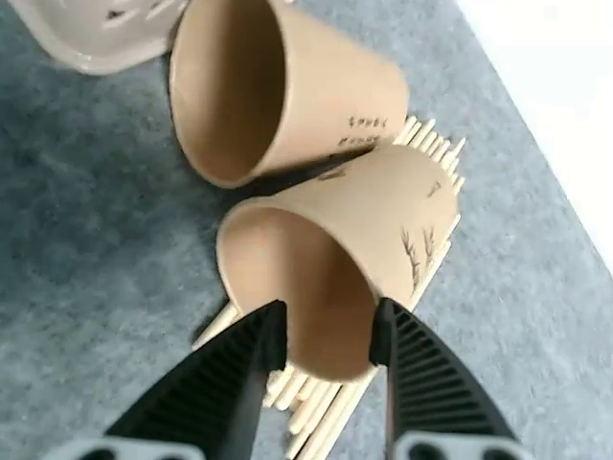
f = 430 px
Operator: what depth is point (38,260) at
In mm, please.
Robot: 140 mm
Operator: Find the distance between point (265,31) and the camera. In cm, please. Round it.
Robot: 18 cm
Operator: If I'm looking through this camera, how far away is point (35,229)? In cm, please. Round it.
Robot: 14 cm
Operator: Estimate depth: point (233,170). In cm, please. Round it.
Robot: 18 cm
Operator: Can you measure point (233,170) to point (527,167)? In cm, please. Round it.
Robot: 28 cm
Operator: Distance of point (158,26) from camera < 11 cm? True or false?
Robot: false
